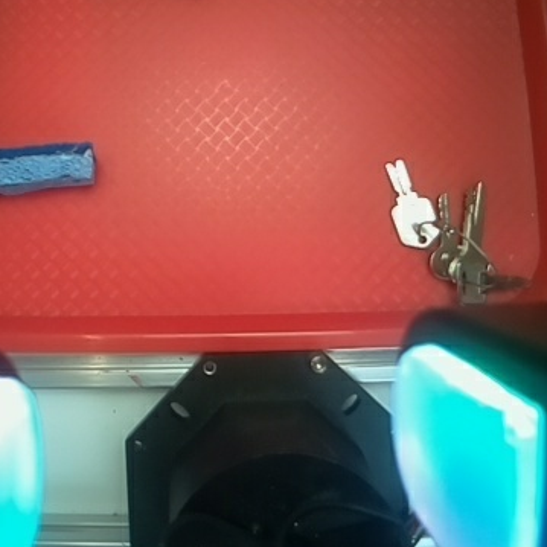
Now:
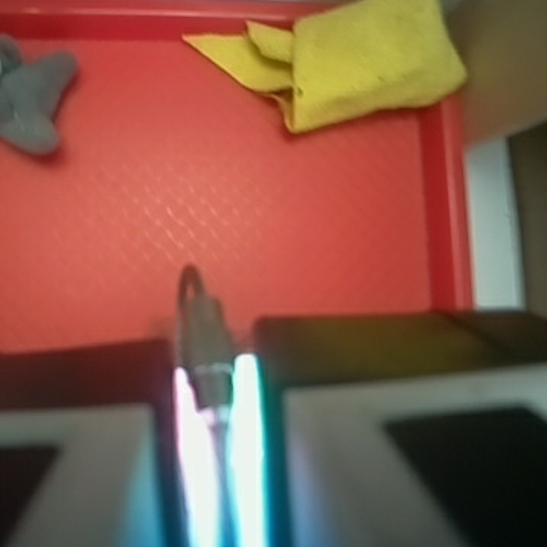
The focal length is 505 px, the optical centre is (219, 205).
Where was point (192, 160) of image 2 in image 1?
out of view
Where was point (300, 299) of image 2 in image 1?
[417, 99]
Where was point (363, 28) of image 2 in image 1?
out of view
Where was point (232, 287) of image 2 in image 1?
[357, 88]
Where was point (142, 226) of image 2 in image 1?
[278, 38]
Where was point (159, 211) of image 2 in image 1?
[292, 26]
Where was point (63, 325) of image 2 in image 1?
[215, 119]
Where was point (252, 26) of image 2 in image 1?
out of view
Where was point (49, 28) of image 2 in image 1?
out of view
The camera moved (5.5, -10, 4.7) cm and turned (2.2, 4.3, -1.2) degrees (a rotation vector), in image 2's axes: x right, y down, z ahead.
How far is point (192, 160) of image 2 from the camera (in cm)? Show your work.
Same point in image 1: out of view, so can't triangulate
Estimated depth: about 27.2 cm
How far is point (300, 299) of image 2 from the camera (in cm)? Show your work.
Same point in image 1: (417, 99)
Lens distortion: small
With the camera's turn undone = (417, 99) rotated by (-2.2, -4.3, 1.2) degrees = (375, 125)
Disparity in y = 125 - 299 = -174 px
Pixels from centre = 125 - 205 = -80 px
Depth = (focal length * move down - pixels from centre * move ahead) / disparity = (505 * (-10) - (-80) * 4.7) / (-174) = (-5050 - (-376)) / (-174) = -4674 / (-174) = 26.9 cm
